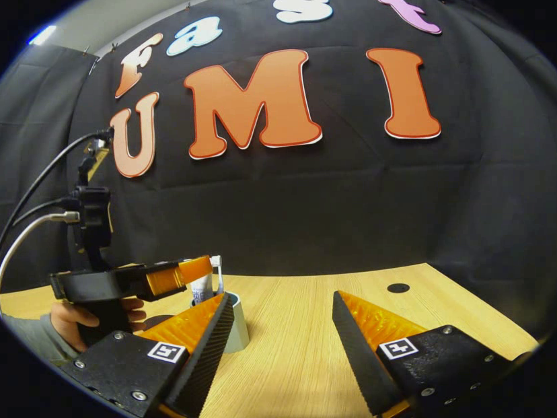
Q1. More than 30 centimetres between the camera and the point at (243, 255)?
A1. yes

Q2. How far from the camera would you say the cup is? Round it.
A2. Close to 26 centimetres.

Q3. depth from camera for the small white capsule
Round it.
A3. There isn't a small white capsule in this view.

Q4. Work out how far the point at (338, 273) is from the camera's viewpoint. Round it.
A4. Roughly 58 centimetres from the viewpoint.

